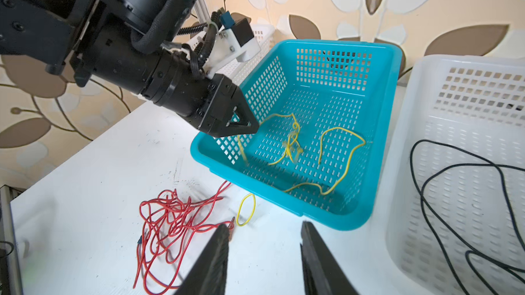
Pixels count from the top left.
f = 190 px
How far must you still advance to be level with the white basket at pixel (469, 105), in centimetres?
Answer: 24.2 centimetres
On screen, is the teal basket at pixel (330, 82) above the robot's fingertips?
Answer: yes
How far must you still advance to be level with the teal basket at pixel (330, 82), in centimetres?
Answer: 39.4 centimetres
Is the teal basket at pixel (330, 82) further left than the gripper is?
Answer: no
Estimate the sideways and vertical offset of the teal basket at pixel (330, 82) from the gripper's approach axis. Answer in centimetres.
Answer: right by 16.2 centimetres, then down by 4.2 centimetres
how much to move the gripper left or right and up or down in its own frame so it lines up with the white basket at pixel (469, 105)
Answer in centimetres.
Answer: right by 35.0 centimetres, then down by 3.7 centimetres
